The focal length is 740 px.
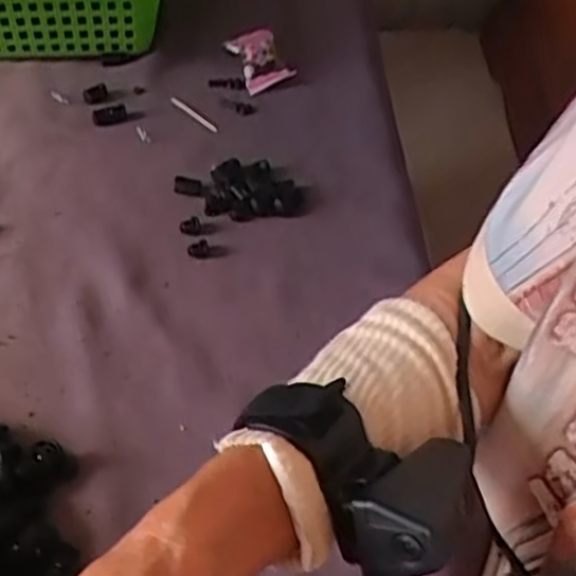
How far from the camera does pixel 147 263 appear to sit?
0.508 m

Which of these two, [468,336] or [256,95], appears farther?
[256,95]

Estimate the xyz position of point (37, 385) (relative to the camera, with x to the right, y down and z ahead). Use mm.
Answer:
(-149, 57, 421)

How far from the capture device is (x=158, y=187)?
0.570m

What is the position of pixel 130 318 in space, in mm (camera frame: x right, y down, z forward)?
(-102, 19, 475)

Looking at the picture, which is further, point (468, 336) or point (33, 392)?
point (33, 392)

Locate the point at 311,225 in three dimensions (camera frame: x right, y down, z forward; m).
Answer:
(0.014, -0.042, 0.559)

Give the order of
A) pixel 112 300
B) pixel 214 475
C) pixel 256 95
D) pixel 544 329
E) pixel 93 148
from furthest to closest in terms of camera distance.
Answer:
pixel 256 95 → pixel 93 148 → pixel 112 300 → pixel 544 329 → pixel 214 475

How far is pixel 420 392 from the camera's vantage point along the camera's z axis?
0.325 meters

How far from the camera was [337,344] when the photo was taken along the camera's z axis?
1.107 ft

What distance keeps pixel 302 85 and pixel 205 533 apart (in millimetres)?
523

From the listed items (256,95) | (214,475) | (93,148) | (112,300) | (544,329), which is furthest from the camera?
(256,95)

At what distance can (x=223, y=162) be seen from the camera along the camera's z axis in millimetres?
596

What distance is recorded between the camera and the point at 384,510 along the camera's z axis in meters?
0.254

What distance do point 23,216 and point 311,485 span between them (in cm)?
35.2

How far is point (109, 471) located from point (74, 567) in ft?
0.200

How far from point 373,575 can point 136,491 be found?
0.162 m

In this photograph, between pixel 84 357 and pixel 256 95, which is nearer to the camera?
pixel 84 357

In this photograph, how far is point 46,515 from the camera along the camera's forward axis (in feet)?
1.142

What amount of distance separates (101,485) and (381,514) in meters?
0.180

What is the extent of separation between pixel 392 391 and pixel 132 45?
48.5cm

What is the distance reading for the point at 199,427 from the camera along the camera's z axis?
0.416m

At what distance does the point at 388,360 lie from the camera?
327 millimetres
